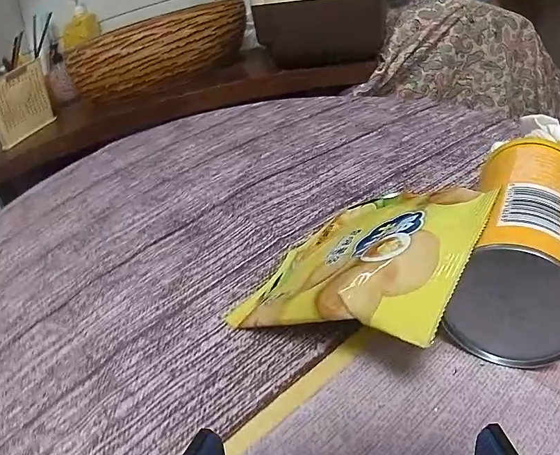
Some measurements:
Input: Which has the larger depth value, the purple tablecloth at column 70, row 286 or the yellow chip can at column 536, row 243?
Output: Farther: the purple tablecloth
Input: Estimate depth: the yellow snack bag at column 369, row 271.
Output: The yellow snack bag at column 369, row 271 sits about 16.1 cm away.
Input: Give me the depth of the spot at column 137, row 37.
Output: Its depth is about 65.8 cm.
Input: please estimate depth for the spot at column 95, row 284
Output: That's 26.9 cm.
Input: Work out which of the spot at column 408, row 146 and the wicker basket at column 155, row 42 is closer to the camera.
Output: The spot at column 408, row 146, by the look of it.
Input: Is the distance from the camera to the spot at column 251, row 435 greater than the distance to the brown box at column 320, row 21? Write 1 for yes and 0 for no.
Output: 0
